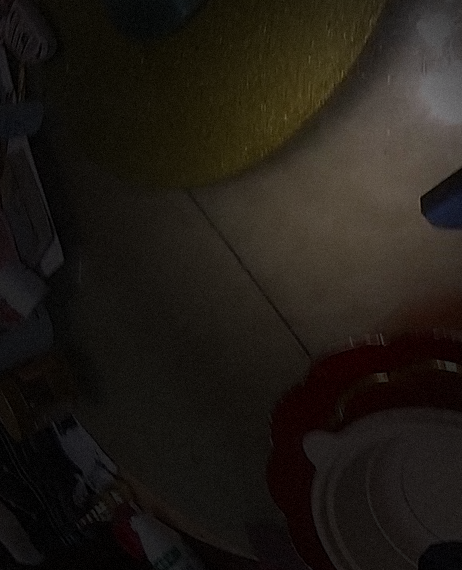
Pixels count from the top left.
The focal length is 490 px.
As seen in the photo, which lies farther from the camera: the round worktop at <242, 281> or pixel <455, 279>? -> The round worktop at <242, 281>
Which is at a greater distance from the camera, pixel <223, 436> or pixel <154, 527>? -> Pixel <154, 527>
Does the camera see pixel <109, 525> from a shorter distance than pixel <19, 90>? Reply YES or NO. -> NO
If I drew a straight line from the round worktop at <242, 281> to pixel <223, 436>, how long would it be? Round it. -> 15 cm
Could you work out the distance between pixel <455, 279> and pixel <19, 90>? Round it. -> 42 cm
